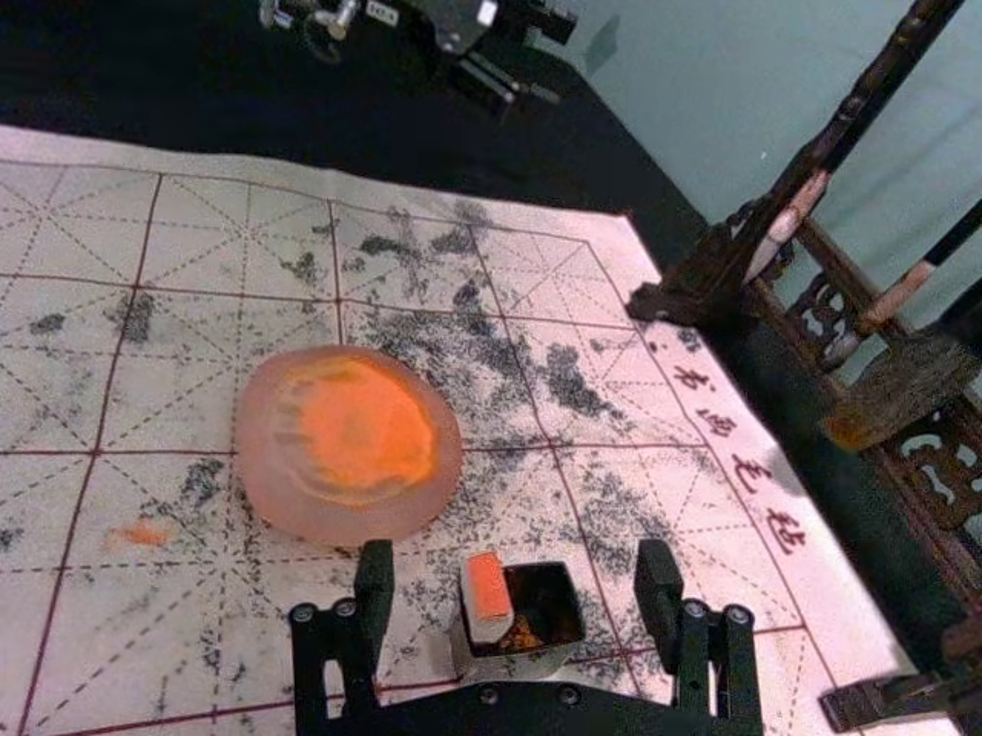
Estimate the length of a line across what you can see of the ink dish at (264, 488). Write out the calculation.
True size: about 9.5 cm
Edges: (237, 460), (460, 432)
Size in pixels = sqrt((460 - 237)^2 + (460 - 432)^2) = 225 px
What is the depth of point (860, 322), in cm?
29.2
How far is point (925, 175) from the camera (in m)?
0.400
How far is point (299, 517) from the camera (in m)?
0.228
